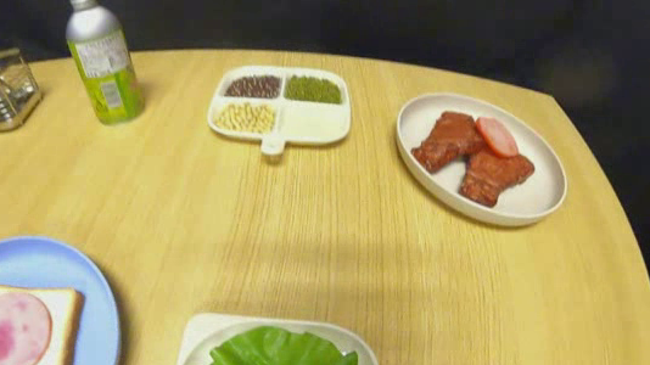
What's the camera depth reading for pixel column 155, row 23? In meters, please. The depth is 0.647m.
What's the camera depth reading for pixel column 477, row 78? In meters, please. The depth is 0.604m.
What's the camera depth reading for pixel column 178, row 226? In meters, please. The depth is 0.328m.
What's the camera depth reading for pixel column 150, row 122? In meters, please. The depth is 0.442m.
